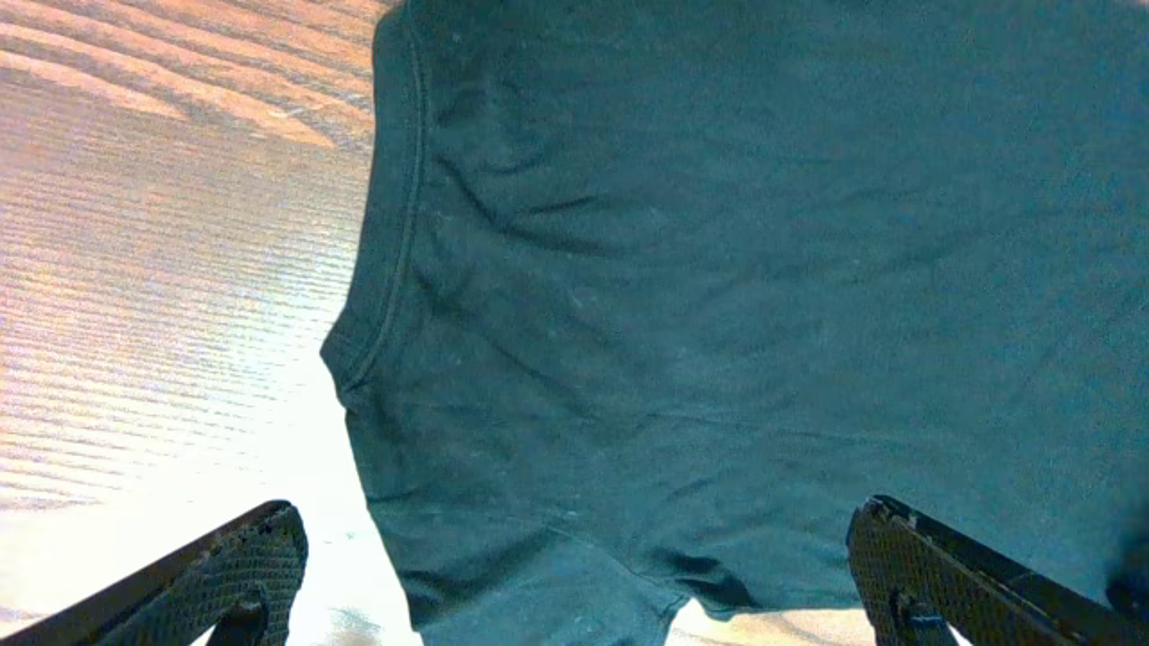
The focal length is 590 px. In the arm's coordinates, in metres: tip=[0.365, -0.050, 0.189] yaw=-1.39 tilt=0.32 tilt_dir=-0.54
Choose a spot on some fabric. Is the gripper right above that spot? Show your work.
Fabric: pixel (747, 298)
Going straight down, the gripper lands at: (491, 306)
Offset right in the image ≈ 0.133 m
Offset up in the image ≈ 0.000 m
Image right, in the arm's axes = (cos(yaw), sin(yaw)) = (cos(-1.39), sin(-1.39)) = (0.180, -0.984)
Image up, in the arm's axes = (-sin(yaw), cos(yaw)) = (0.984, 0.180)
Move = offset right × image right + offset up × image up = 0.133 × (0.180, -0.984) + 0.000 × (0.984, 0.180) = (0.024, -0.131) m
Target = tip + move = (0.365, -0.050) + (0.024, -0.131) = (0.389, -0.181) m
Distance to move = √(0.024² + (-0.131)²) = 0.133 m
Lined up (within 0.02 m)? 0.133 ≥ 0.02, so no
